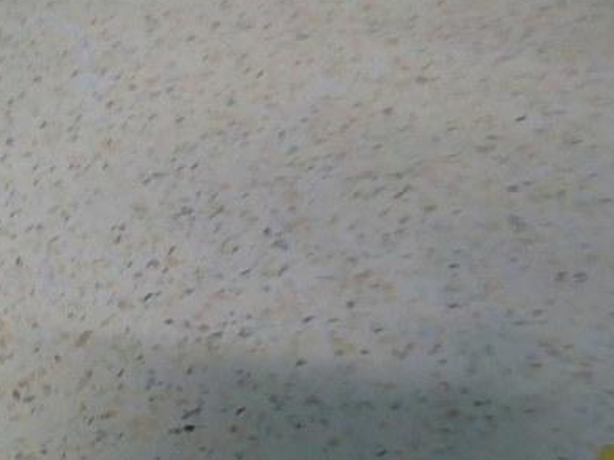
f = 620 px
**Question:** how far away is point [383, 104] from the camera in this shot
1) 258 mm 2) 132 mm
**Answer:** 1

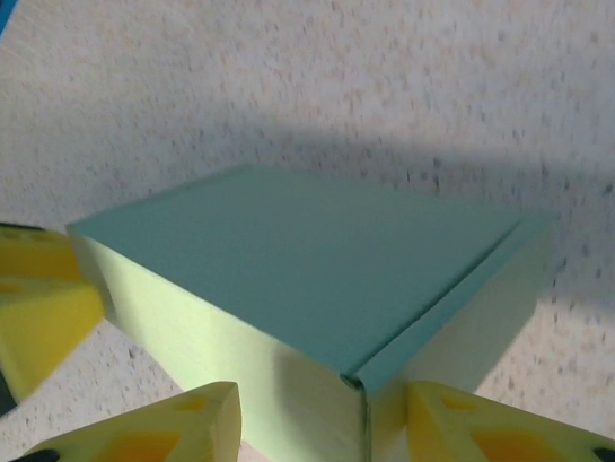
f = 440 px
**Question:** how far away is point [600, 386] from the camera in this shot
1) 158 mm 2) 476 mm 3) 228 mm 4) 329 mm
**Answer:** 1

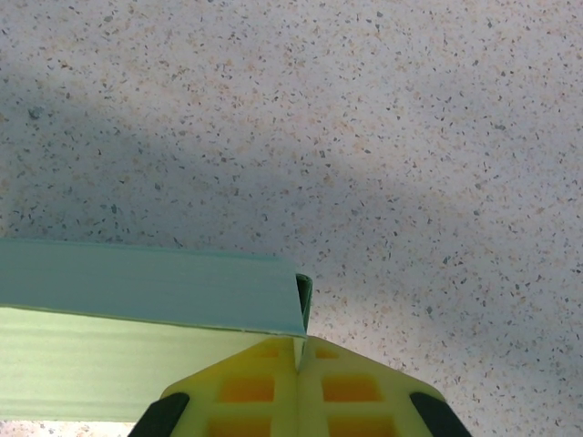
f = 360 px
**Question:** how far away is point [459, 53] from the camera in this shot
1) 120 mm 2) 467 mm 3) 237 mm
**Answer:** 3

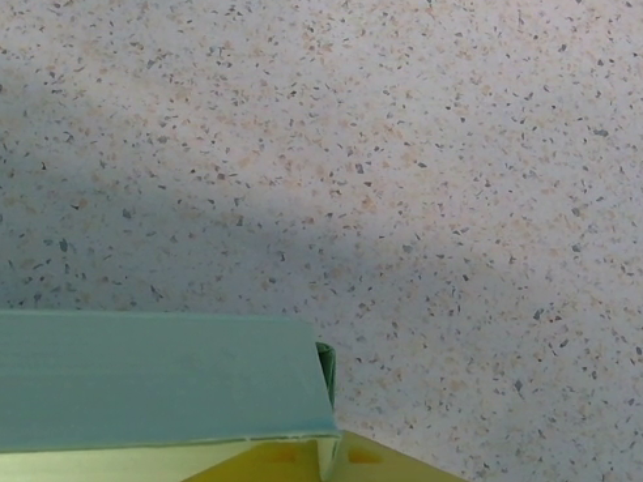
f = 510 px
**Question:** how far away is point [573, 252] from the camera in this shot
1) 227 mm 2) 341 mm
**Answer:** 1

